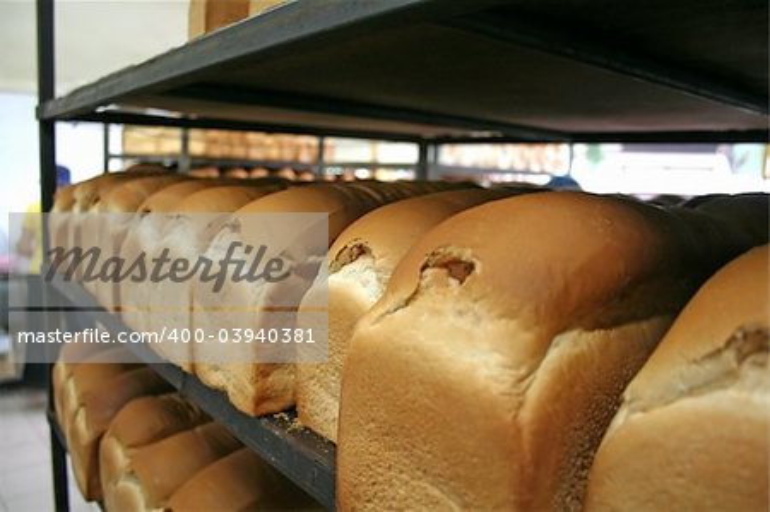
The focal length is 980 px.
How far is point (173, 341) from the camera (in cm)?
70.1
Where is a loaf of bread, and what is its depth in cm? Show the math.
Position in the image: (288, 291)
Edge pixels: (216, 387), (334, 185)
Size in the image = √((334 - 216)² + (387 - 185)²) = 234 px
True size ≈ 15.0 cm
Depth = focal length · true size / size in the image = 980 · 15.0 / 234 = 62.8 cm
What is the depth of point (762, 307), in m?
0.408
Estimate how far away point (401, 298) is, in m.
0.488
